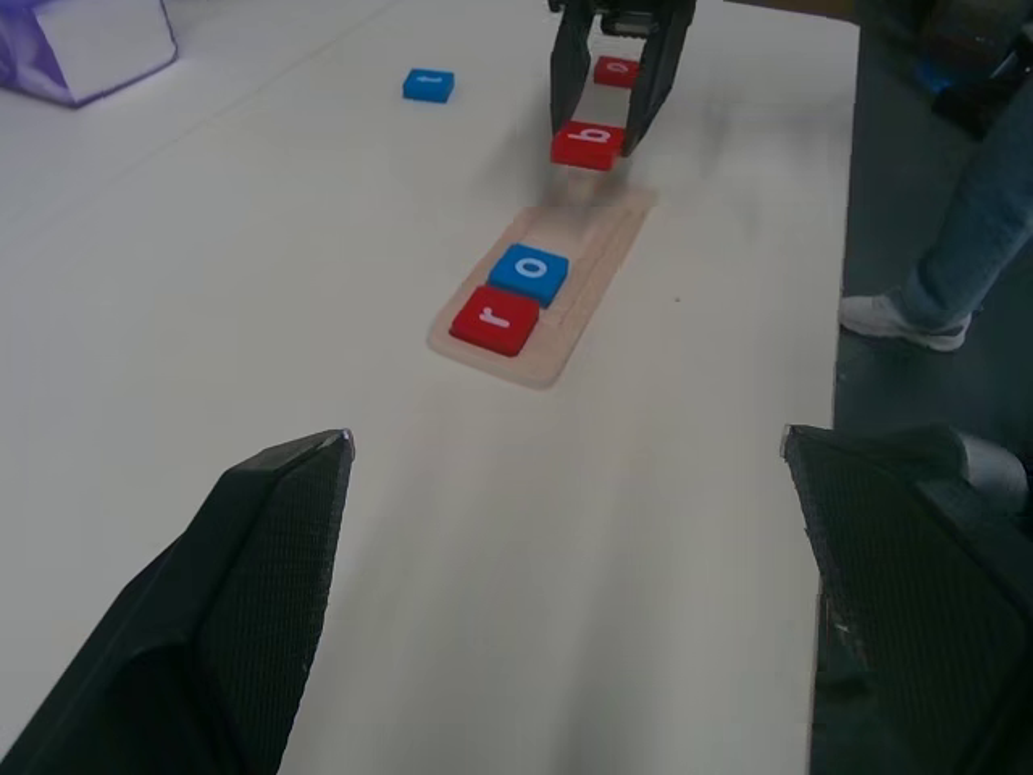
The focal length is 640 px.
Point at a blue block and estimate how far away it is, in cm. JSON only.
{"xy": [430, 83], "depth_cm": 45.1}
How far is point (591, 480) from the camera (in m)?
0.243
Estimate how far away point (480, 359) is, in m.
0.280
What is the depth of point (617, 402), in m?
0.269
